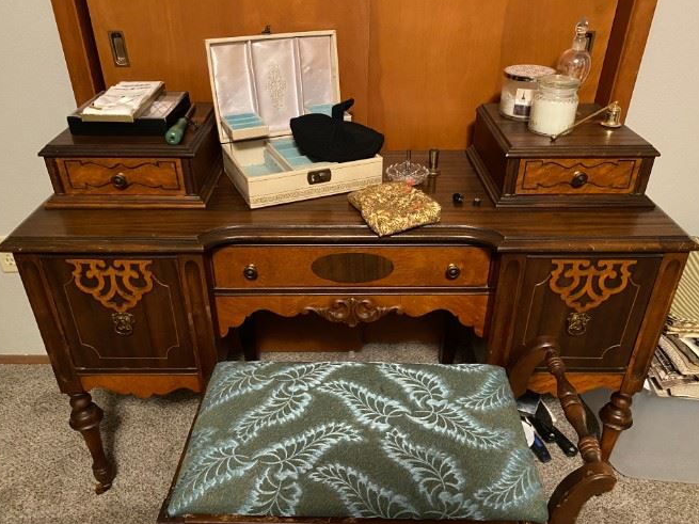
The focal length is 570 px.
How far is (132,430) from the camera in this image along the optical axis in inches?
66.4

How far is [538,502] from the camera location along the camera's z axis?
943 millimetres

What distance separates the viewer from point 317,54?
1.38 metres

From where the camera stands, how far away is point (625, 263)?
117 centimetres

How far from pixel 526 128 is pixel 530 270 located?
0.35m

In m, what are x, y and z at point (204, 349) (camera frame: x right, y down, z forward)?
(-0.33, 0.20, 1.28)

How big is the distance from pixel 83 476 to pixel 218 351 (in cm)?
63

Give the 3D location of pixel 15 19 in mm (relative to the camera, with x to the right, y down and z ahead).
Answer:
(-823, -596, 1393)

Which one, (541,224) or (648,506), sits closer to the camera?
(541,224)

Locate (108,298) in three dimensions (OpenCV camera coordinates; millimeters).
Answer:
(-514, 77, 1201)

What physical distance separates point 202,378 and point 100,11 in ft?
3.03

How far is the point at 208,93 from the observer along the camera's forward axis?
1.49 meters

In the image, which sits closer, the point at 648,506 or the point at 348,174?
the point at 348,174

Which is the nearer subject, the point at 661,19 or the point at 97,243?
the point at 97,243

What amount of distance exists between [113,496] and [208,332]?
623 millimetres

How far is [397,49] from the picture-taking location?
1448mm

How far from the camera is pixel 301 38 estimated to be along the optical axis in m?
1.36

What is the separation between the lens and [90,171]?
1217 millimetres

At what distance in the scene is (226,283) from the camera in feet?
4.06

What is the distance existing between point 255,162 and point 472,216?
549 millimetres

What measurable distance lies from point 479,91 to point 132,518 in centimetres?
144
